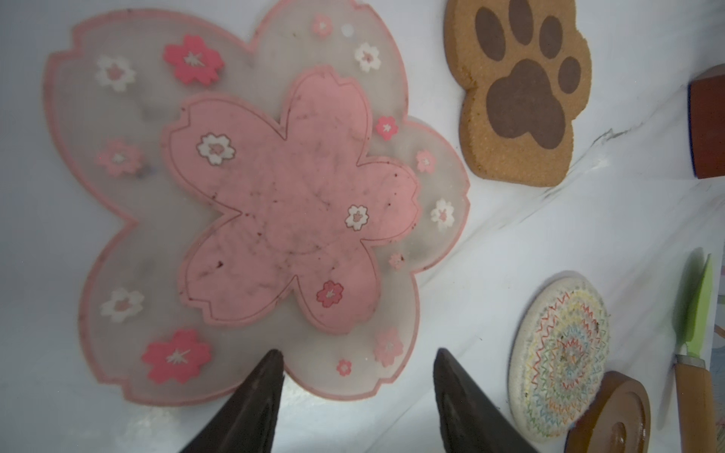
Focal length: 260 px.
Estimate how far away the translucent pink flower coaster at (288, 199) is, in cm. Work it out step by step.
Real span ≈ 14.3 cm
Edge pixels: (114, 212), (467, 190)
Span in pixels = √((467 - 114)² + (212 - 190)²) = 354 px
Depth = focal length × real span / span in pixels = 260 × 14.3 / 354 = 10.5 cm
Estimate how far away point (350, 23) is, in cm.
10.4
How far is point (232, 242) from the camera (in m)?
0.091
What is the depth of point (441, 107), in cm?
12.6
